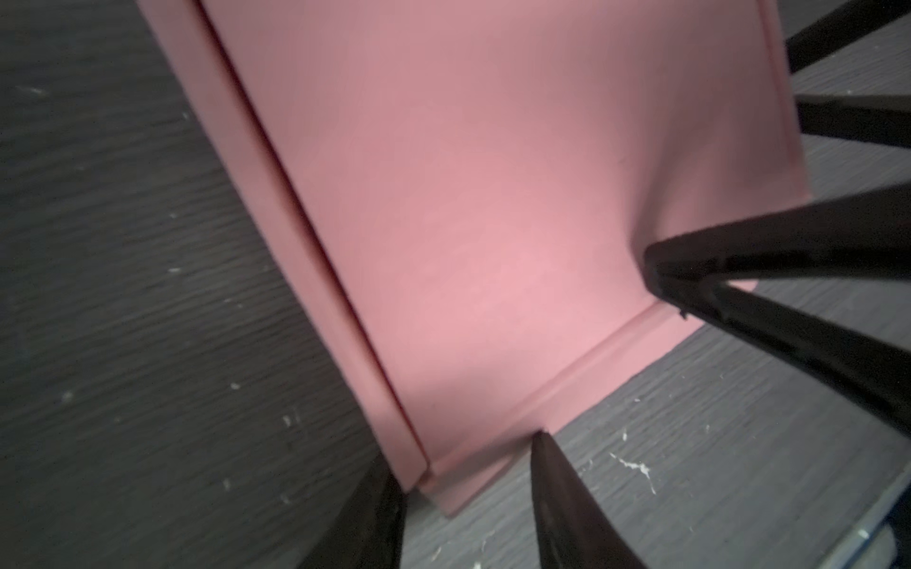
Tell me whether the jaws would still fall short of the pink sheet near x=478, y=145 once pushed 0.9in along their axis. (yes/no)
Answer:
no
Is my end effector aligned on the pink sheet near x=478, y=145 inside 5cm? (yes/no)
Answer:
no
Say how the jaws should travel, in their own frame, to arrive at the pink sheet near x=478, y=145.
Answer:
right by 0.1in; up by 3.1in; forward by 0.4in
